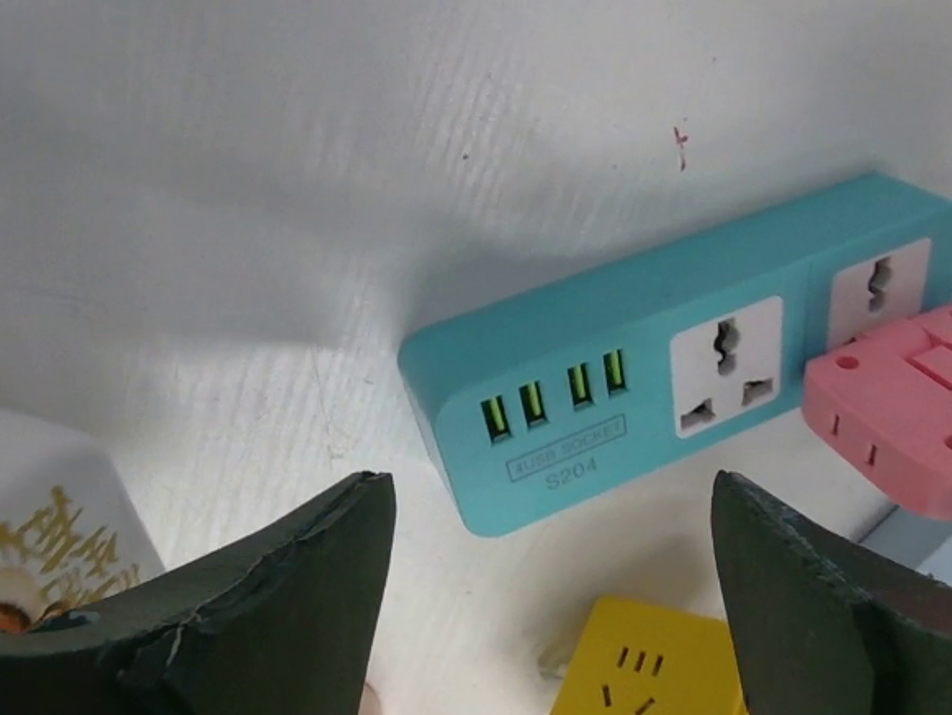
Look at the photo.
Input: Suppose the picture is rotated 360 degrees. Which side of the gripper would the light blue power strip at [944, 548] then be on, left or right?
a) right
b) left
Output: a
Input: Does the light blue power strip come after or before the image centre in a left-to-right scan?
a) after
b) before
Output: a
